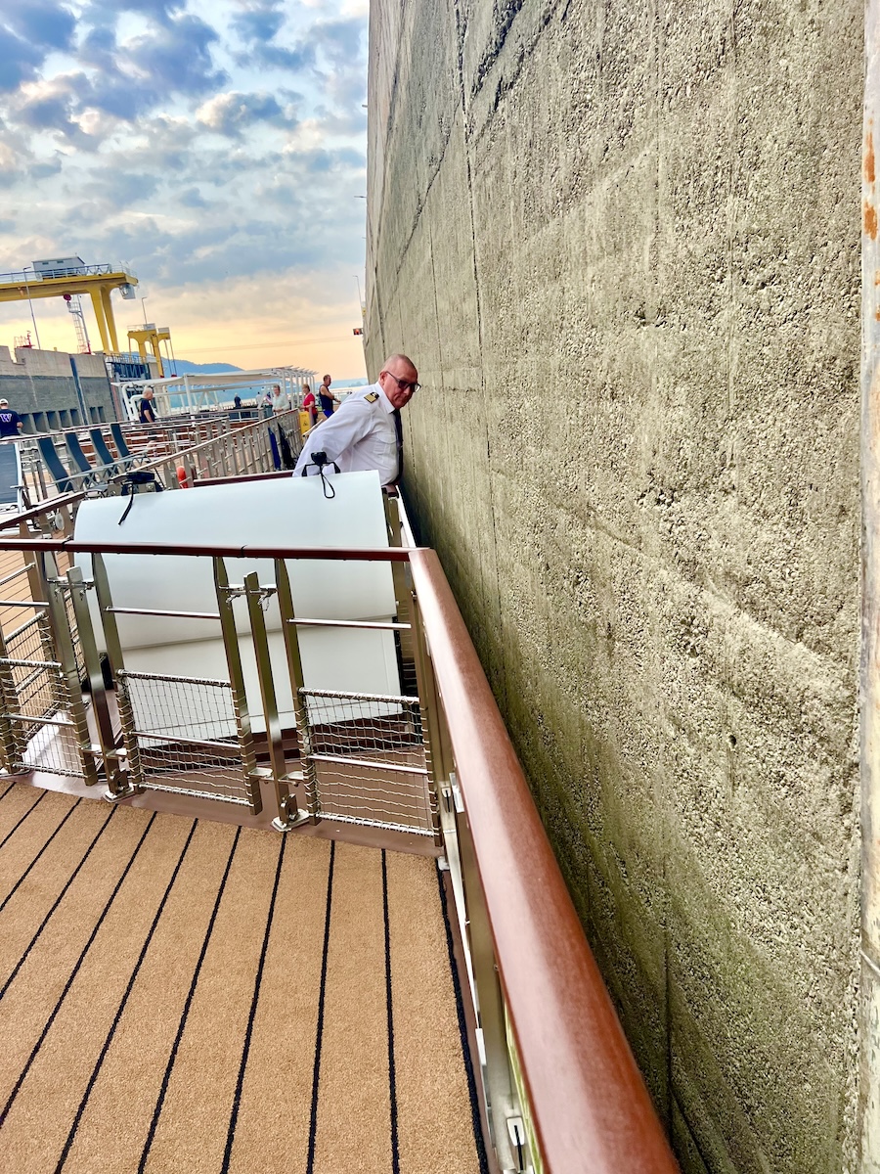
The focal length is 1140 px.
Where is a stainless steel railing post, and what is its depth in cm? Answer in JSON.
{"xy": [270, 709], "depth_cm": 381.8}
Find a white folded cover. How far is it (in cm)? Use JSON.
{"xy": [250, 528], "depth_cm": 486.0}
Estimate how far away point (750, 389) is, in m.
1.994
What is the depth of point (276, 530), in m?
4.852
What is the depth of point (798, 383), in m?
1.919
